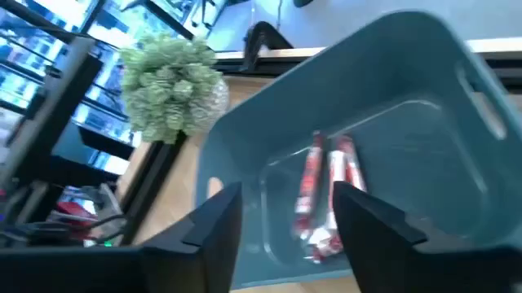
Q: In mm, what is the displacement from the camera's optical center to the green plant ball? Use the axes x right, y down, z forward.
A: (-111, -56, 298)
